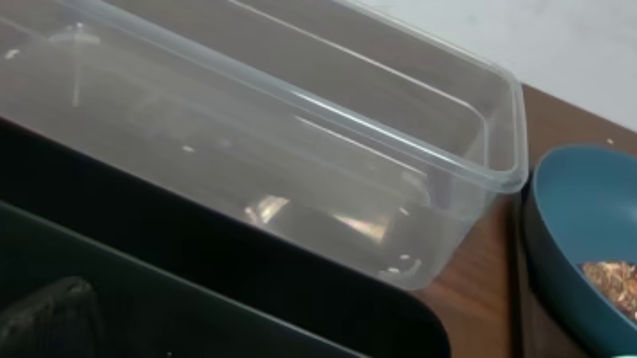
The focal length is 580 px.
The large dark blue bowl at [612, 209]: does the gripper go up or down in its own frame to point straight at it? down
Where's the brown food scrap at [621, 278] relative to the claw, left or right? right
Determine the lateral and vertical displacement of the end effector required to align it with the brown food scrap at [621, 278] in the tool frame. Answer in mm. right: 153 / down: 182
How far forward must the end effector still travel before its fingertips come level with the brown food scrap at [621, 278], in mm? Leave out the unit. 200
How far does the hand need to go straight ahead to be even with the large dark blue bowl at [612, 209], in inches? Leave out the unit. 11.3
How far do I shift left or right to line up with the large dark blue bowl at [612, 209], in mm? right: 182
